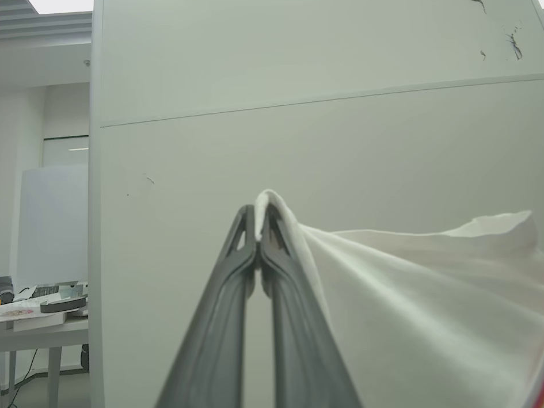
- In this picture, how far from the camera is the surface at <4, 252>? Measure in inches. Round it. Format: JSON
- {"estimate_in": 76}
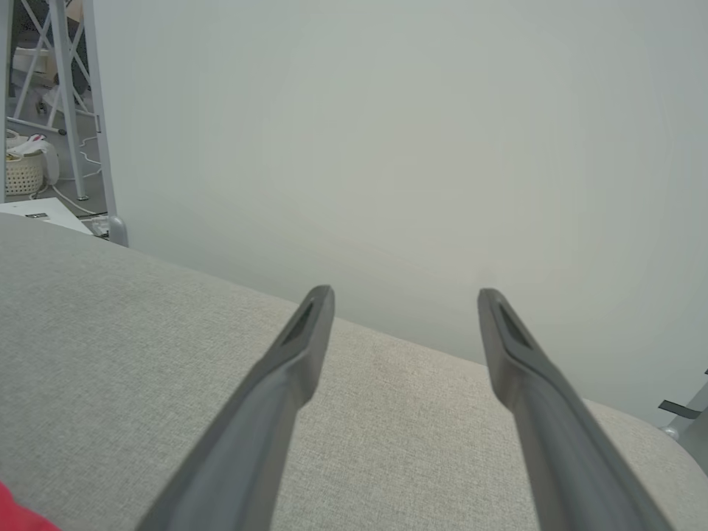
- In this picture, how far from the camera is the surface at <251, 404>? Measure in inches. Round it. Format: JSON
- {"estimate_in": 3}
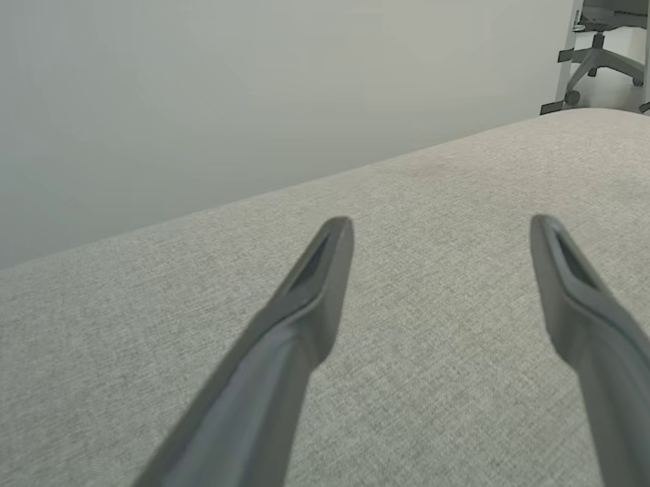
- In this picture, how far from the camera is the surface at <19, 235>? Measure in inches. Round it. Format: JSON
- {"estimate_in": 18}
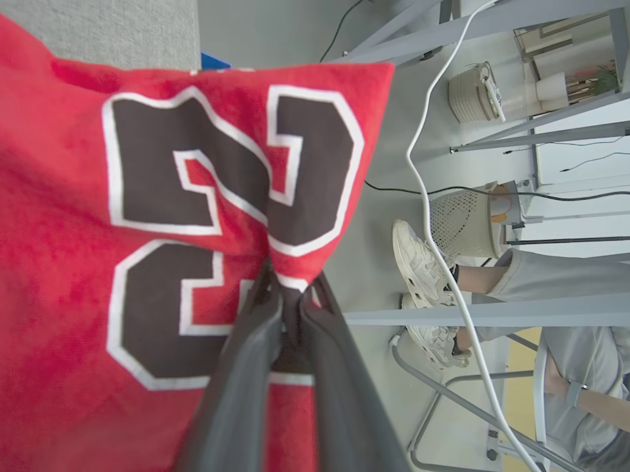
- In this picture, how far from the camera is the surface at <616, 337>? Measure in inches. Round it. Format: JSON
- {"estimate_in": 26}
